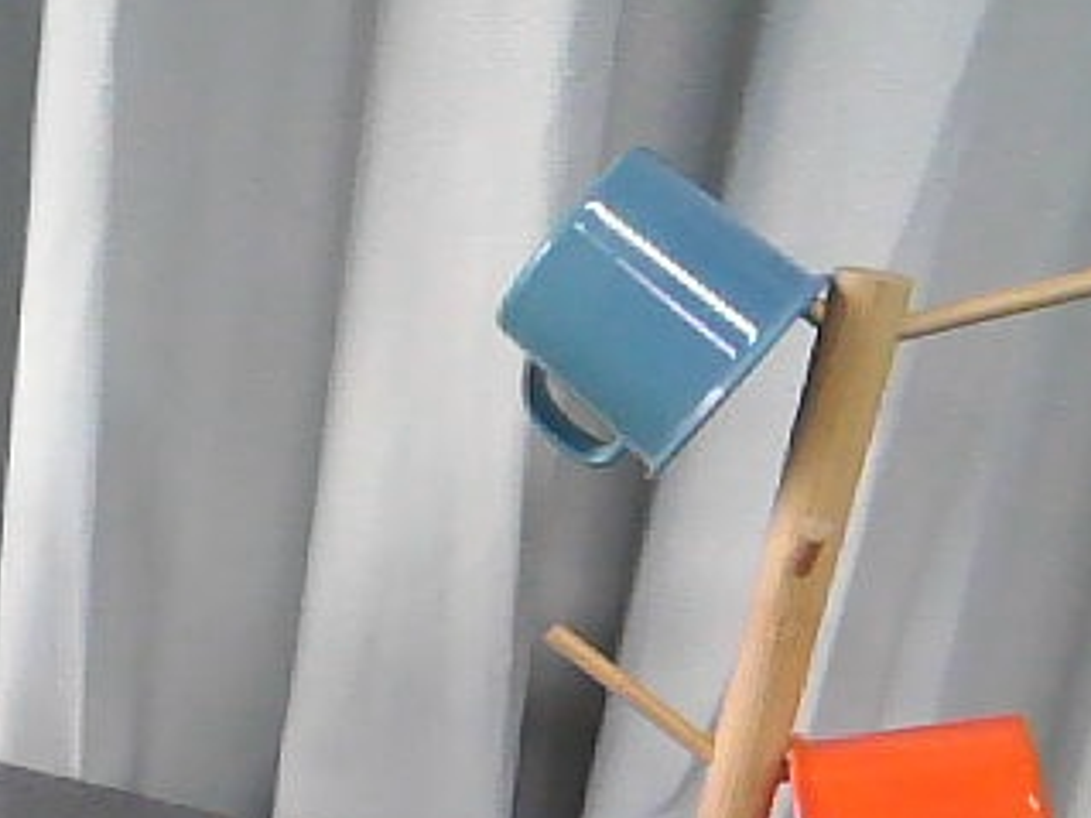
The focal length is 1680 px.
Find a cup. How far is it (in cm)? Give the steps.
Pixel: (648, 306)
Edge pixels: (541, 426), (729, 214)
Size in pixels = sqrt((729 - 541)^2 + (426 - 214)^2) = 283 px
Actual size: about 8.5 cm
Distance from the camera = focal length * actual size / size in pixels = 1680 * 8.5 / 283 = 50.5 cm
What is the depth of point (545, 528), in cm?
68.7
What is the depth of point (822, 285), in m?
0.46
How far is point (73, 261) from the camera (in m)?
0.66
